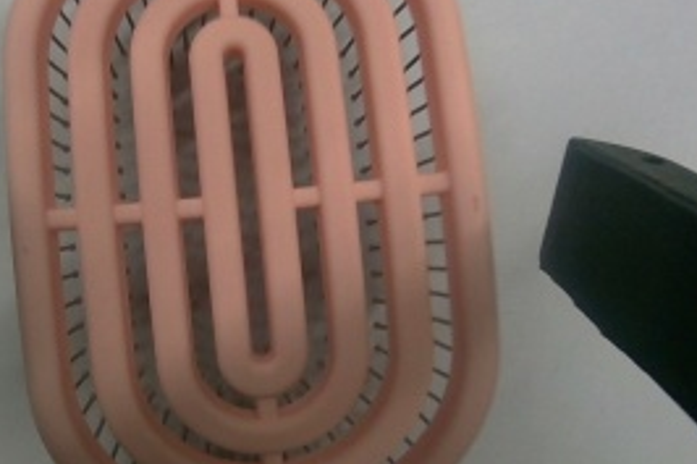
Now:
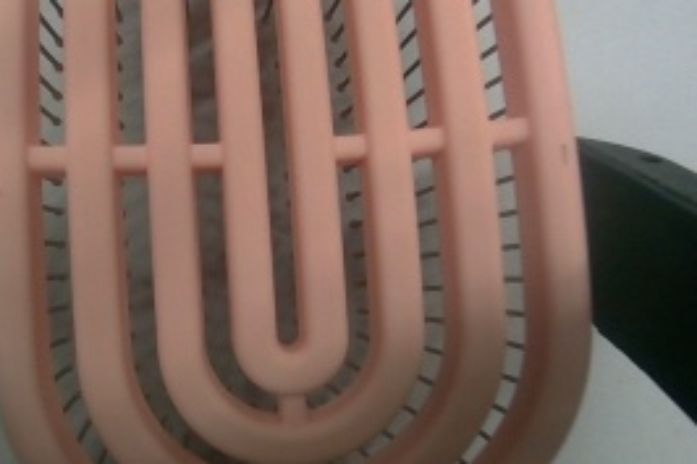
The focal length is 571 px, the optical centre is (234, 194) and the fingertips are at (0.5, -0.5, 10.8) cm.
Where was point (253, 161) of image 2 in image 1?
[228, 210]
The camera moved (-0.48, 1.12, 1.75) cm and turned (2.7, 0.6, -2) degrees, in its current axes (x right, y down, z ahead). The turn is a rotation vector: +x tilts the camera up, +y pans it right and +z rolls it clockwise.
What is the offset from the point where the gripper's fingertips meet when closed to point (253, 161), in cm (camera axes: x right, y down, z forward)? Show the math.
In image 1: (228, 210)
Lens distortion: small
Without the rotation = (228, 210) rotated by (-2.7, -0.6, 2) degrees = (221, 237)
Shift in y = 237 − 161 = 76 px
Pixels from centre = 237 − 194 = 43 px
Depth = (focal length × move down − pixels from centre × move ahead) / shift = (571 × 1.12 − 43 × 1.75) / 76 = (639.52 − 75.25) / 76 = 564.27 / 76 = 7.4 cm
Right of the camera = (x − centre x) × depth / focal length = (253 − 234) × 7.4 / 571 = 0.2 cm
Down from the camera = (y − centre y) × depth / focal length = (161 − 194) × 7.4 / 571 = -0.4 cm
Offset = (right, down, depth) − fingertips = (0.2, -0.4, 7.4) − (0.5, -0.5, 10.8) = (-0.3, 0.1, -3.4) cm
If I closed now, would that point be between the fingertips? maybe
